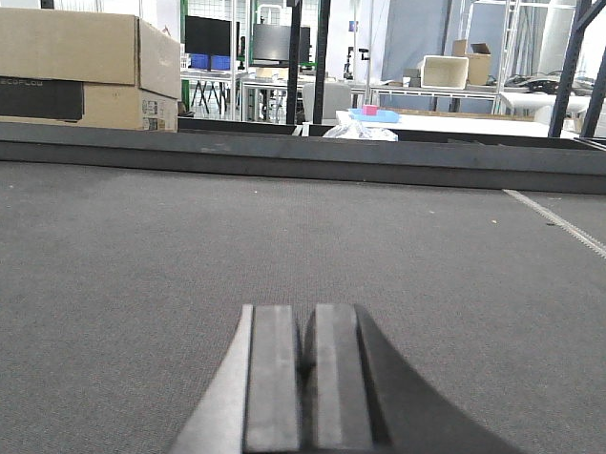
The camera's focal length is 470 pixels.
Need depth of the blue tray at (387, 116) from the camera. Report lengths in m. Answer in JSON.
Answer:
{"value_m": 2.061}
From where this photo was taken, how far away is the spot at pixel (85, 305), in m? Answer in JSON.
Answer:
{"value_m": 0.437}
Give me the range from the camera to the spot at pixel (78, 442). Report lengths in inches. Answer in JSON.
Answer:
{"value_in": 11.3}
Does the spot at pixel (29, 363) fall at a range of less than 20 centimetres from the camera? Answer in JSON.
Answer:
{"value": false}
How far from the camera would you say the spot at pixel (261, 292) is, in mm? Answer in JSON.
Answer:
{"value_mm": 476}
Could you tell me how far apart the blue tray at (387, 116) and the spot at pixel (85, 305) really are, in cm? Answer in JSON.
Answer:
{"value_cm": 181.0}
